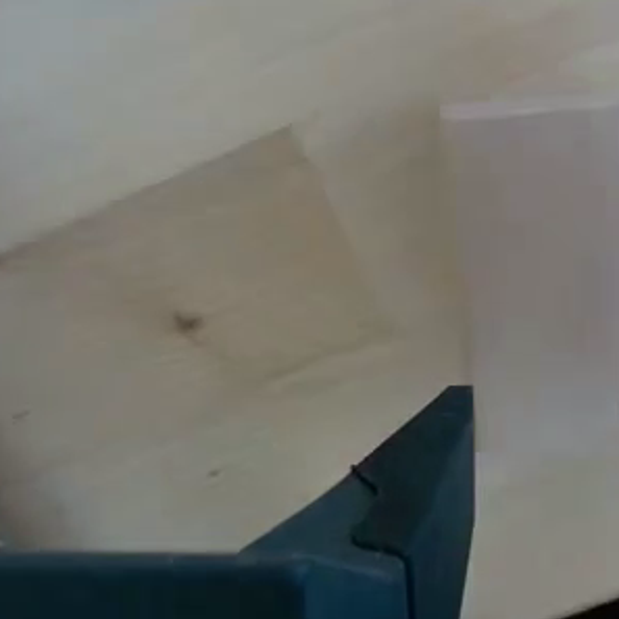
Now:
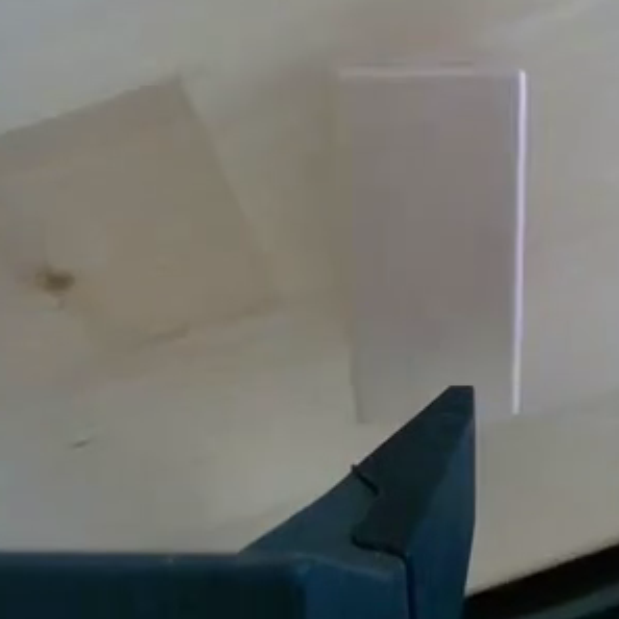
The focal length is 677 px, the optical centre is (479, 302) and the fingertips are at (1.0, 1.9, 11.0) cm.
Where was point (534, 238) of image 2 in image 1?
out of view
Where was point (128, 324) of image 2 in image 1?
[253, 360]
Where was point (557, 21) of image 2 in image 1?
out of view
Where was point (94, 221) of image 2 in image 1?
[219, 267]
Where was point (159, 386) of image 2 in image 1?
[284, 417]
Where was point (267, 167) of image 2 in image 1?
[377, 205]
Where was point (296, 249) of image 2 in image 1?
[407, 280]
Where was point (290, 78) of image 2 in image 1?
[396, 119]
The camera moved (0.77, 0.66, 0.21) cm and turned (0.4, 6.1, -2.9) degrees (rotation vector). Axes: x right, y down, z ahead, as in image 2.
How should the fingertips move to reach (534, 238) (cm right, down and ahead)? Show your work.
In image 1: out of view, so can't triangulate
Depth by eye: about 15.0 cm
Right of the camera = (x - centre x) * depth / focal length = (534 - 479) * 15.0 / 677 = 1.2 cm
Down from the camera = (y - centre y) * depth / focal length = (238 - 302) * 15.0 / 677 = -1.4 cm
From the fingertips = (right, down, depth) - fingertips = (1.2, -1.4, 15.0) - (1.0, 1.9, 11.0) = (0.2, -3.3, 4.0) cm
Is that point where the fingertips would close? no
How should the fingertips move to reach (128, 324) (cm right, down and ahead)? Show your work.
In image 1: (253, 360)
Lens distortion: small
Without the rotation = (253, 360) rotated by (-0.4, -6.1, 2.9) degrees = (167, 353)
Parallax in x = 167 - 128 = 39 px
Pixels from centre = 167 - 479 = -312 px
Depth = (focal length * move right - pixels from centre * move ahead) / parallax = (677 * 0.77 - (-312) * 0.21) / 39 = (521.29 - (-65.52)) / 39 = 586.81 / 39 = 15.0 cm
Right of the camera = (x - centre x) * depth / focal length = (128 - 479) * 15.0 / 677 = -7.8 cm
Down from the camera = (y - centre y) * depth / focal length = (324 - 302) * 15.0 / 677 = 0.5 cm
From the fingertips = (right, down, depth) - fingertips = (-7.8, 0.5, 15.0) - (1.0, 1.9, 11.0) = (-8.8, -1.4, 4.0) cm
Is that point where the fingertips would close? no
